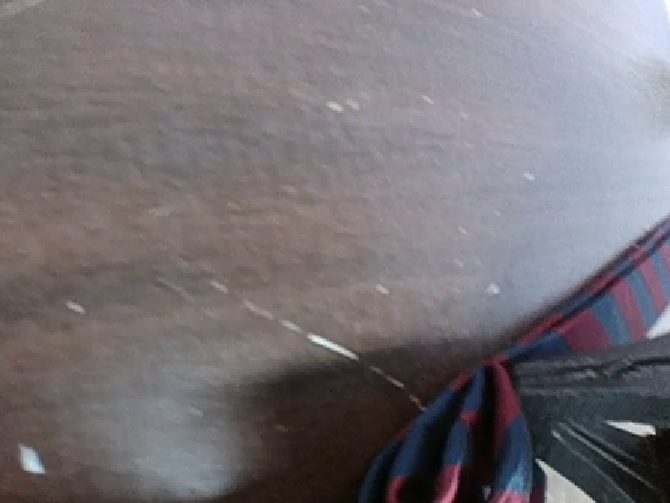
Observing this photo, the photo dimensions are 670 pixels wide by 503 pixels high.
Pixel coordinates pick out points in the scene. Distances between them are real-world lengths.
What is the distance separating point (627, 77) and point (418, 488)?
1.009 feet

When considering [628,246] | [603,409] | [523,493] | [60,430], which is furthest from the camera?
[628,246]

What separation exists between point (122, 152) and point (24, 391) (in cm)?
4.0

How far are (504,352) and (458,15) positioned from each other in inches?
4.14

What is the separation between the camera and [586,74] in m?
0.22

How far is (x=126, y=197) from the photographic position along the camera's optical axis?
75mm

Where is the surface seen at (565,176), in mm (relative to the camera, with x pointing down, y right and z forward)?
(-31, 91, 185)

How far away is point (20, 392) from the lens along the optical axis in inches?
2.39

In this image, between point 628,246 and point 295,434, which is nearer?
point 295,434

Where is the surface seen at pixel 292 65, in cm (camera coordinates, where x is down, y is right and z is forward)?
(-3.9, -0.9, 10.0)

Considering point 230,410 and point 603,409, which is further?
point 603,409

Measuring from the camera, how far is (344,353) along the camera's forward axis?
0.10m

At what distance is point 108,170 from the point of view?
7.4 cm

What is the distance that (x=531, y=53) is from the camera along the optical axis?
0.18m

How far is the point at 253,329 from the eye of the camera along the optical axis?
0.09 meters

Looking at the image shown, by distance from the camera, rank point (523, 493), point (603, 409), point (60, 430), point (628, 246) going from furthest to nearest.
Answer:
point (628, 246) > point (603, 409) > point (523, 493) > point (60, 430)

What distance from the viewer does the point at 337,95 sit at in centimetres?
10.7

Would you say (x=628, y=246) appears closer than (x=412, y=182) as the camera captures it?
No

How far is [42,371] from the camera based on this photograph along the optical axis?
0.208ft

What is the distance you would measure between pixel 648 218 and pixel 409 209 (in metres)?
0.23

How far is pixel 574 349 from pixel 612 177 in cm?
11.8

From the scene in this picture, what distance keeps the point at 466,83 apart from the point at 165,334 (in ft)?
0.37

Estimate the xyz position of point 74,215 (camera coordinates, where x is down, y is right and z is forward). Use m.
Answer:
(-0.006, -0.039, 0.069)
